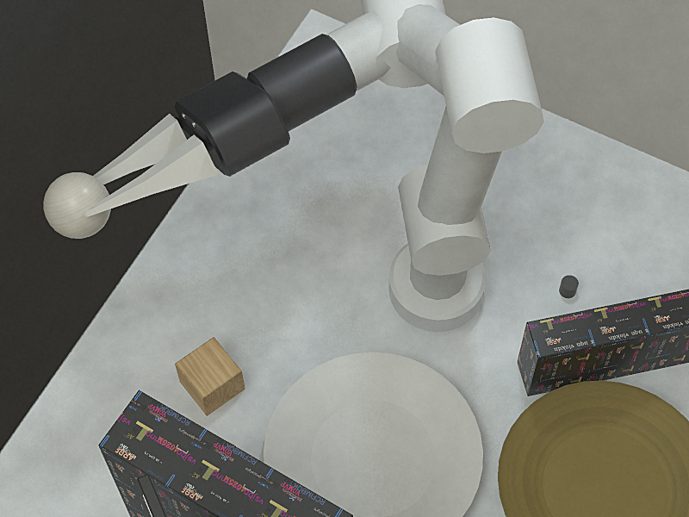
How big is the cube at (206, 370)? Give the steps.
Real size ~ 6.0 cm
Endpoints: (193, 351), (228, 400)
Apparent size = sqrt((228 - 193)**2 + (400 - 351)**2) = 60 px
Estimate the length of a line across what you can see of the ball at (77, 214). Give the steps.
Real size ~ 5.5 cm
Endpoints: (77, 172), (77, 238)
Apparent size = 238 - 172 = 66 px
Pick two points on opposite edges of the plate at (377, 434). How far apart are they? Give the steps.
Real size ~ 20.5 cm
Endpoints: (265, 434), (480, 434)
Apparent size = 480 - 265 = 215 px
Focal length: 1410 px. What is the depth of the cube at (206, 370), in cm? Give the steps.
Depth = focal length * real size / apparent size = 1410 * 6.0 / 60 = 141.0 cm
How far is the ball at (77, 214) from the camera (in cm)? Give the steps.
Depth = focal length * real size / apparent size = 1410 * 5.5 / 66 = 117.5 cm
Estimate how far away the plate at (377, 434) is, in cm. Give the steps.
Depth = focal length * real size / apparent size = 1410 * 20.5 / 215 = 134.4 cm
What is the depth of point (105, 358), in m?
1.403
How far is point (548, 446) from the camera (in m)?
1.348
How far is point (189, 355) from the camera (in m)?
1.353
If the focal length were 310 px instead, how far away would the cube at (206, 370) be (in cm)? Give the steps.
Depth = focal length * real size / apparent size = 310 * 6.0 / 60 = 31.0 cm
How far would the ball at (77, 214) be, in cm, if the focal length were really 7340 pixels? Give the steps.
Depth = focal length * real size / apparent size = 7340 * 5.5 / 66 = 611.7 cm
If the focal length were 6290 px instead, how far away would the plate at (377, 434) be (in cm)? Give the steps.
Depth = focal length * real size / apparent size = 6290 * 20.5 / 215 = 599.7 cm
